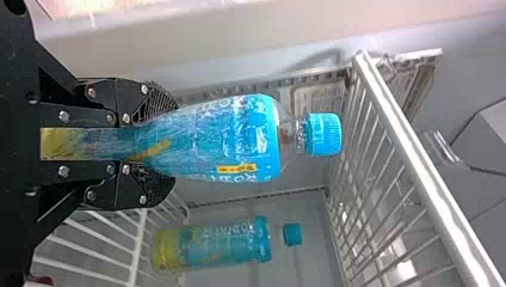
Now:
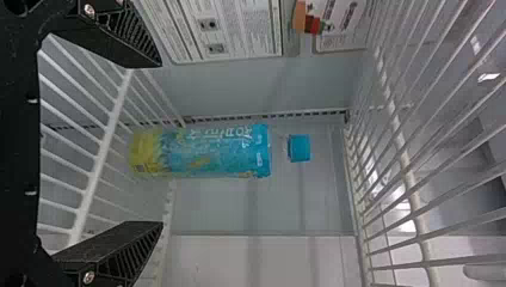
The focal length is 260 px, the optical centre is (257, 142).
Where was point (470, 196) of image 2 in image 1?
[436, 252]
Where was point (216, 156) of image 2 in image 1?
[227, 250]
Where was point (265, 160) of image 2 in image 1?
[267, 249]
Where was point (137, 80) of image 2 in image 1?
hidden
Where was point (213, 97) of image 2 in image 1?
[214, 188]
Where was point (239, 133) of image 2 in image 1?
[244, 229]
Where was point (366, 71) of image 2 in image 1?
[337, 165]
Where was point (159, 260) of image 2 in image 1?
out of view
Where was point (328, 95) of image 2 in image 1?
[309, 177]
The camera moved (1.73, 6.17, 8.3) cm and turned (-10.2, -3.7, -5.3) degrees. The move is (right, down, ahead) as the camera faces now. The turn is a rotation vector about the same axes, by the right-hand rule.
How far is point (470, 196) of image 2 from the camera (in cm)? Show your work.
Same point in image 1: (436, 252)
Lens distortion: small
Without the rotation = (436, 252) rotated by (10.2, 3.7, 5.3) degrees = (441, 221)
Disparity in x = 441 − 470 = -29 px
Pixels from centre = 441 − 257 = 184 px
Depth = (focal length × move right − pixels from centre × move ahead) ÷ disparity = (260 × 1.73 − 184 × 8.3) ÷ (-29) = (449.8 − 1527.2) ÷ (-29) = -1077.4 ÷ (-29) = 37.2 cm
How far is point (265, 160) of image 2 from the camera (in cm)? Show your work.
Same point in image 1: (267, 249)
Lens distortion: small
Without the rotation = (267, 249) rotated by (10.2, 3.7, 5.3) degrees = (276, 200)
Disparity in y = 200 − 160 = 40 px
Pixels from centre = 200 − 142 = 58 px
Depth = (focal length × move down − pixels from centre × move ahead) ÷ disparity = (260 × 6.17 − 58 × 8.3) ÷ 40 = (1604.2 − 481.4) ÷ 40 = 1122.8 ÷ 40 = 28.1 cm
